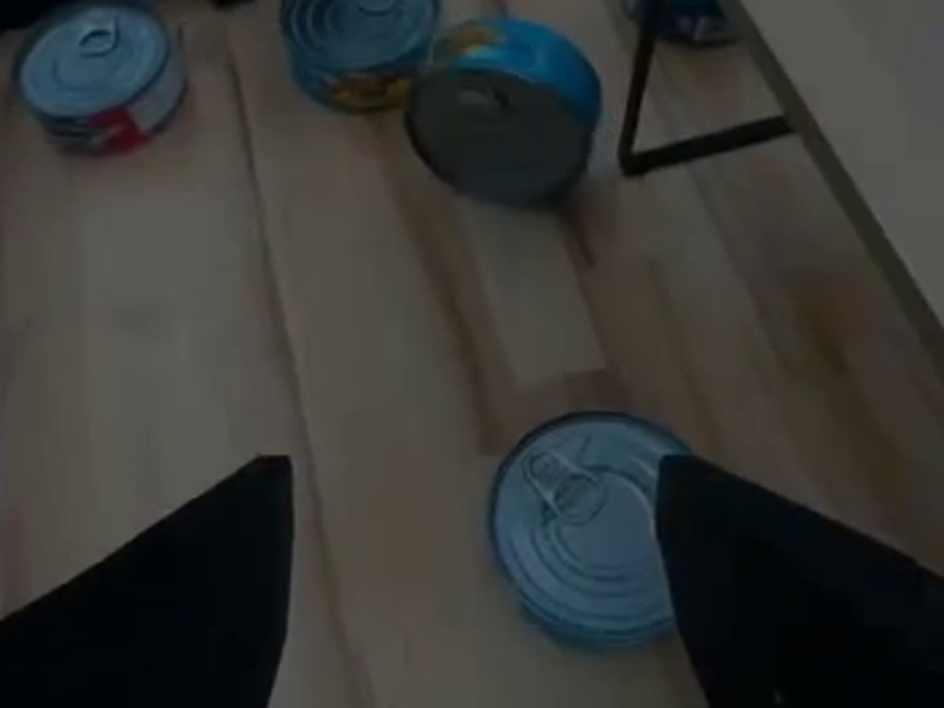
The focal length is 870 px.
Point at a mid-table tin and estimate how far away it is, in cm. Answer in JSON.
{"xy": [590, 523], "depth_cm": 32.1}
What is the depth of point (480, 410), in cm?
37.9
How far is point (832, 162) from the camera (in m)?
0.248
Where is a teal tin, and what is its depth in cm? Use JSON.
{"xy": [504, 109], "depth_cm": 38.2}
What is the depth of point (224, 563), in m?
0.075
